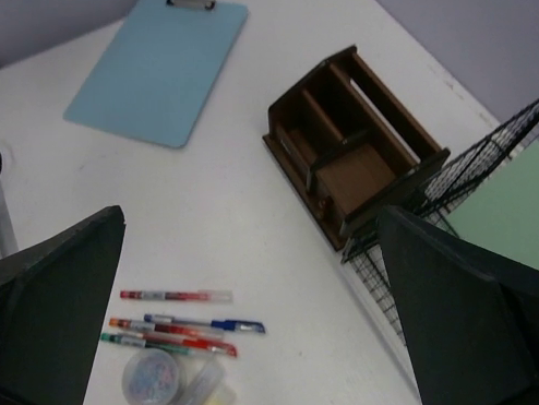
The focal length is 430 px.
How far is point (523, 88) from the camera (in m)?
0.581
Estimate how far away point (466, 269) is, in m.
0.088
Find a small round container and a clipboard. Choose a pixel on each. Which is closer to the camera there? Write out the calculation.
Small round container: pixel (154, 377), depth ≈ 45.3 cm
Clipboard: pixel (146, 90), depth ≈ 70.4 cm
Compare the depths: 45.3 < 70.4
Closer to the camera: small round container
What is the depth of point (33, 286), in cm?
8.9
